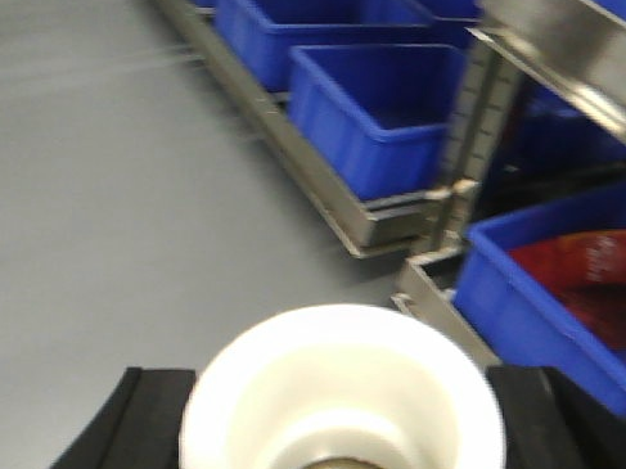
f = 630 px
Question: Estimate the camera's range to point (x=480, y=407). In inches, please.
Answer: Approximately 4.2 inches.

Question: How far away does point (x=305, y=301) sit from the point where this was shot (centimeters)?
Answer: Around 149.8 centimeters.

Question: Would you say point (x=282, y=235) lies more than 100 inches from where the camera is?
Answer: no

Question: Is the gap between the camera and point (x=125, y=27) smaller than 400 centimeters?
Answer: yes

